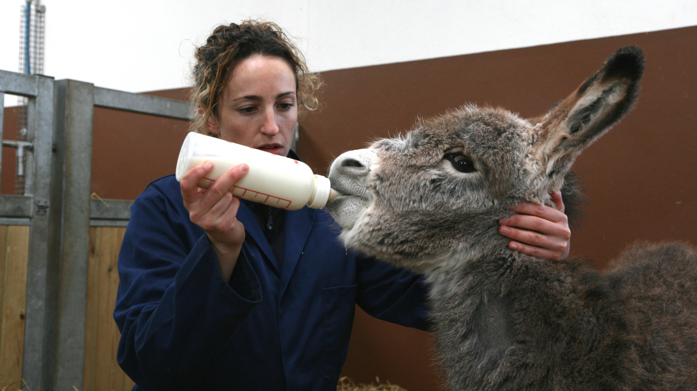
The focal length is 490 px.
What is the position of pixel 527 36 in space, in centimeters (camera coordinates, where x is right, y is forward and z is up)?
(127, 349, 113)

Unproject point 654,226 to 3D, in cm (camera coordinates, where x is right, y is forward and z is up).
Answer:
(183, 294, -18)

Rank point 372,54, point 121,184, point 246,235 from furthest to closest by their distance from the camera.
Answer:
point 121,184, point 372,54, point 246,235

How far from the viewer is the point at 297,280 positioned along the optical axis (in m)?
2.13

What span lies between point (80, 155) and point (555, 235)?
3071mm

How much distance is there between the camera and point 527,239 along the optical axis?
1.60 meters

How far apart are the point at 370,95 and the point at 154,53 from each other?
3.15 m

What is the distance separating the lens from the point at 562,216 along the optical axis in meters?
1.64

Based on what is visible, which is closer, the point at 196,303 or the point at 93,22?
the point at 196,303

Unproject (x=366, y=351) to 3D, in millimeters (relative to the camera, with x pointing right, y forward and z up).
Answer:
(146, 3949, -1257)

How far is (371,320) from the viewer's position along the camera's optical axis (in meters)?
3.92

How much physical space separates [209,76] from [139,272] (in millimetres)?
948

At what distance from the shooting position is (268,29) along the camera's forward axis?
2.44 m

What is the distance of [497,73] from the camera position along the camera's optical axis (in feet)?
11.4

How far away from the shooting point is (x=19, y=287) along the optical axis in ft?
10.4

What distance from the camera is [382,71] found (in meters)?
3.96

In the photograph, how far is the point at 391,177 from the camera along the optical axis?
1.71 metres

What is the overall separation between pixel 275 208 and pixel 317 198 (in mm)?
742

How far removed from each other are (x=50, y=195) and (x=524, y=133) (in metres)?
3.04

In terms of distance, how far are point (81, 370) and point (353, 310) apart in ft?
7.09

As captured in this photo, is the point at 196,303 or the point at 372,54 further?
the point at 372,54

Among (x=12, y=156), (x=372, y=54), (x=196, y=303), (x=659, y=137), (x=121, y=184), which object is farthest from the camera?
(x=12, y=156)

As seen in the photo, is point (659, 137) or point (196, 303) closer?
point (196, 303)
